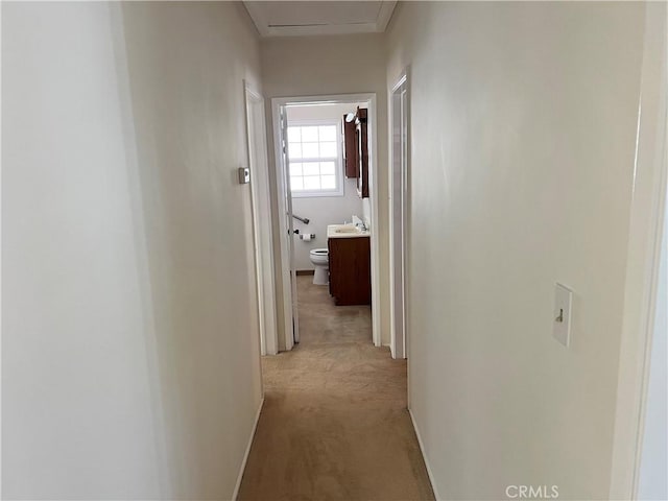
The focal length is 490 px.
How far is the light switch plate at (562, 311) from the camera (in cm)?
96.4
